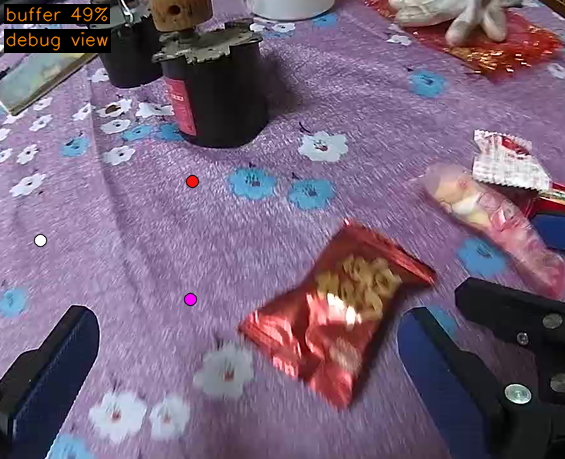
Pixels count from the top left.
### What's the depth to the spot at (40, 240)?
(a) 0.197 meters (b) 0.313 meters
(a)

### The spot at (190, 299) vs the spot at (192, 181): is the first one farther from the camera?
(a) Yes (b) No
(b)

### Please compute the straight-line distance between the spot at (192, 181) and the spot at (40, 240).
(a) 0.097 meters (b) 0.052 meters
(a)

